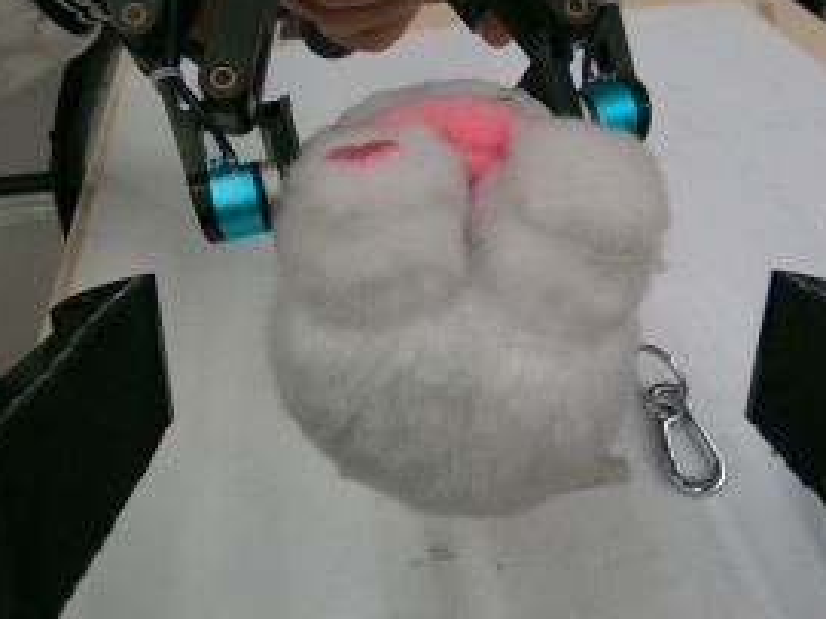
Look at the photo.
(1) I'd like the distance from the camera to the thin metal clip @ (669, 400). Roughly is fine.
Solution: around 0.28 m
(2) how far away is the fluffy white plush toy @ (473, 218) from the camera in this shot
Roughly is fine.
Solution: around 0.07 m
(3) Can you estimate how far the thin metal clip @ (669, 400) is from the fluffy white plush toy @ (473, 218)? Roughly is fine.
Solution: around 0.25 m
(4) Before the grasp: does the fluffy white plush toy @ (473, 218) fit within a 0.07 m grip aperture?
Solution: yes
